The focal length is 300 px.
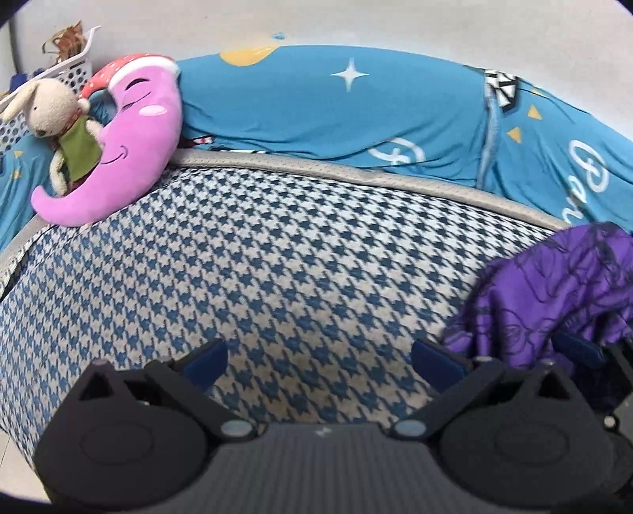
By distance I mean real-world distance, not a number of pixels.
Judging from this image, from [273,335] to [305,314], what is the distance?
0.033 metres

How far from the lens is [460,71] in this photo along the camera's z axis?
0.937 feet

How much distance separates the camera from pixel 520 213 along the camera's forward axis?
31.8 cm

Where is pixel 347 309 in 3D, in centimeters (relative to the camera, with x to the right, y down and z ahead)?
(2.1, 3.3, 25.5)

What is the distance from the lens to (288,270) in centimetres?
28.5

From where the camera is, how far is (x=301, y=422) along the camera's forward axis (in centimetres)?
19.6

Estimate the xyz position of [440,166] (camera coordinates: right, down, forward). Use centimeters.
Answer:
(15.5, -14.1, 35.3)

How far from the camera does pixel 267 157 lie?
40.0 centimetres

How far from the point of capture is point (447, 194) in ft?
1.131

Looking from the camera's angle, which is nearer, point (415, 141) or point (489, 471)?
point (489, 471)

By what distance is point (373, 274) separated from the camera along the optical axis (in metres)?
0.277

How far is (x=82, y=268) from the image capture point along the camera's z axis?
11.23 inches

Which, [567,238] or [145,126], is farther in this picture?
[145,126]

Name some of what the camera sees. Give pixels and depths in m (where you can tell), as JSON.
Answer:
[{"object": "houndstooth bed cover", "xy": [276, 269], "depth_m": 0.286}, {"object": "plush rabbit", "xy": [52, 106]}, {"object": "pale wall", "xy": [356, 23], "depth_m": 0.329}]

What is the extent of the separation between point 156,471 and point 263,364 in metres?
0.191

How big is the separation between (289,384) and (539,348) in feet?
0.644

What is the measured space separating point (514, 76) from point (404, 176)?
0.232m

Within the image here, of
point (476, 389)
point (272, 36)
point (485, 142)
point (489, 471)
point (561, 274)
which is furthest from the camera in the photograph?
point (272, 36)
